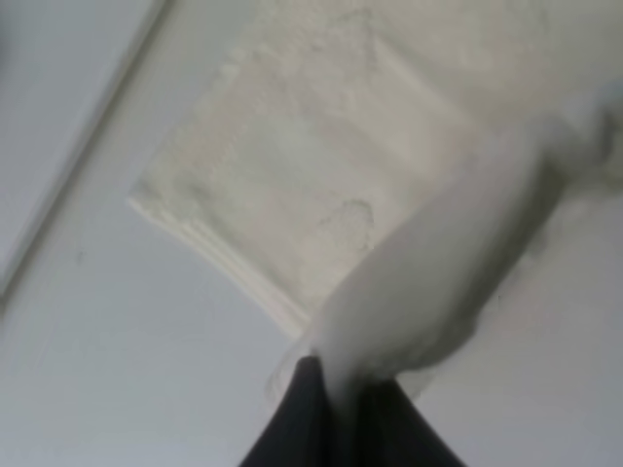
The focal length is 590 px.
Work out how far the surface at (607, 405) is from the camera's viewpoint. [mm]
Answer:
188 mm
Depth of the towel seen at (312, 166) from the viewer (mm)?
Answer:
217 mm
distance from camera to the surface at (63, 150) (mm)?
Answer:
244 mm
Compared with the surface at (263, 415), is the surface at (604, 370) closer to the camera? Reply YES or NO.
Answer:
YES
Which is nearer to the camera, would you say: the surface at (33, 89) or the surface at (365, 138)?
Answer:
The surface at (365, 138)
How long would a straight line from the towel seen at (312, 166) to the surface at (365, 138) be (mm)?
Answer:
22 mm
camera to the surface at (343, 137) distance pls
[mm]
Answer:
215 mm
